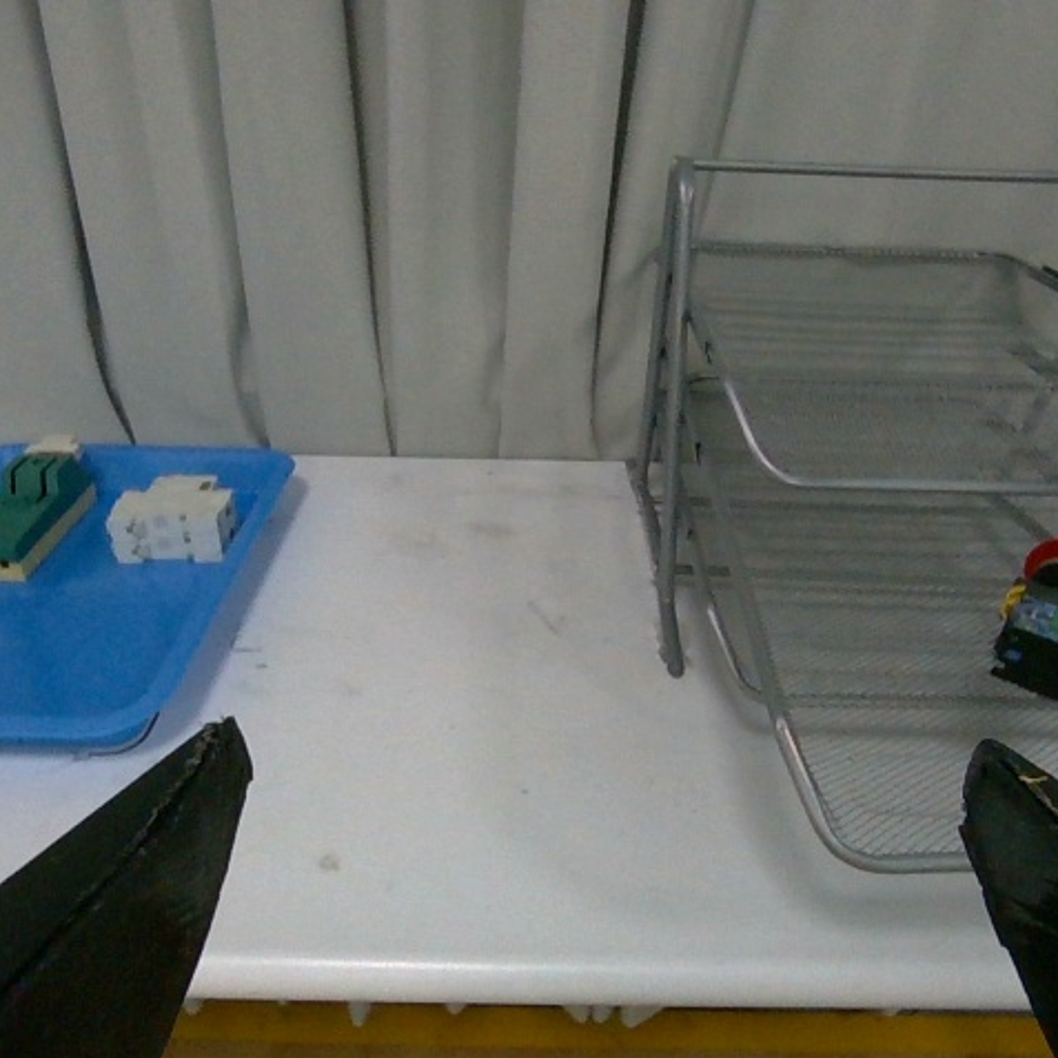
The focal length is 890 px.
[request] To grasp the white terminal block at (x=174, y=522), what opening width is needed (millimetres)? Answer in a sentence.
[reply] Side to side, the width of the white terminal block at (x=174, y=522) is about 85 millimetres.
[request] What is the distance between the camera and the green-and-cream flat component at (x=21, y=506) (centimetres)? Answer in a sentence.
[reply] The green-and-cream flat component at (x=21, y=506) is at a depth of 64 centimetres.
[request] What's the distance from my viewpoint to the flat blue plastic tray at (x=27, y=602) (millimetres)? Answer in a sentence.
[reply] In camera coordinates, the flat blue plastic tray at (x=27, y=602) has a depth of 569 millimetres.
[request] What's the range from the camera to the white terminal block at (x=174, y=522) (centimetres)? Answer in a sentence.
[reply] The camera sees the white terminal block at (x=174, y=522) at a depth of 60 centimetres.
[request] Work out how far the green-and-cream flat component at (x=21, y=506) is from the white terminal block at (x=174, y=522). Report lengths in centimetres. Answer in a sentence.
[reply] The distance of the green-and-cream flat component at (x=21, y=506) from the white terminal block at (x=174, y=522) is about 13 centimetres.
